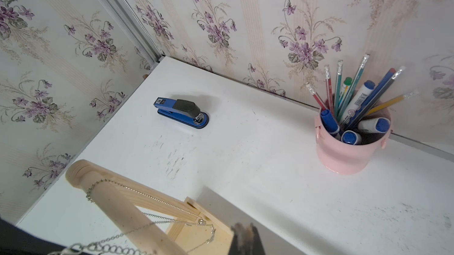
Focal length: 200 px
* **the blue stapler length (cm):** 14.9
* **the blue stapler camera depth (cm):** 46.9
